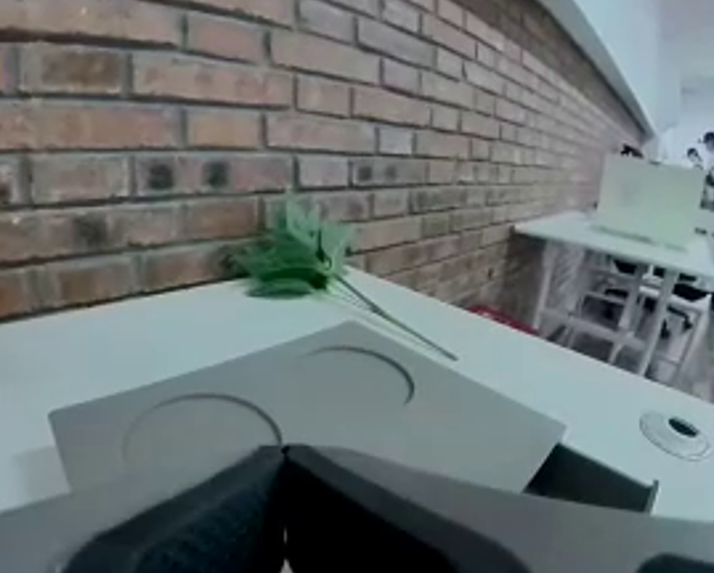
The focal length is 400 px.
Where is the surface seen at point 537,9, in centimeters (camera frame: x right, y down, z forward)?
(60.8, -85.3, 108.2)

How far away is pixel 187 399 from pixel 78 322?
24.6 cm

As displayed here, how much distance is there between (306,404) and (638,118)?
372.4 cm

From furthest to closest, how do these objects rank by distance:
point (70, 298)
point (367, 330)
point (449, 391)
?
point (70, 298)
point (367, 330)
point (449, 391)

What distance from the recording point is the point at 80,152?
13.37 inches

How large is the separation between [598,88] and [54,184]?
236.0 cm

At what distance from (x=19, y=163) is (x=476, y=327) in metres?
0.532

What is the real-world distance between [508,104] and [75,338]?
1.151m

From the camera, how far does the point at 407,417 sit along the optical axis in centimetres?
22.9

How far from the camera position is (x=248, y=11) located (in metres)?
0.432

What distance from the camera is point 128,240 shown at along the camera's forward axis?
40.8cm

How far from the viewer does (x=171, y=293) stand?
460 mm

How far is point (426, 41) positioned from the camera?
0.714 metres

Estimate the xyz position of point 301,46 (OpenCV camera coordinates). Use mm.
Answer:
(-70, -345, 510)

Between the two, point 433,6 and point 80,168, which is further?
point 433,6

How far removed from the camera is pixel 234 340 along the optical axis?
38.3 centimetres

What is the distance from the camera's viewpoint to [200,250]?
0.486 meters

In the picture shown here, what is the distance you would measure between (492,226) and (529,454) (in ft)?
3.370

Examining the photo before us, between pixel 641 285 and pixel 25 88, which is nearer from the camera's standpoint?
pixel 25 88

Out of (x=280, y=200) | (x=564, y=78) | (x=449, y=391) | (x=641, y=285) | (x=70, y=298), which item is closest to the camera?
(x=449, y=391)

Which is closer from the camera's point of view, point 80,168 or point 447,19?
point 80,168

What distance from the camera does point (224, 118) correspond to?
1.499ft

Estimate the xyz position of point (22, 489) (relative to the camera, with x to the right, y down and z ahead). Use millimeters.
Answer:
(-189, 127, 173)
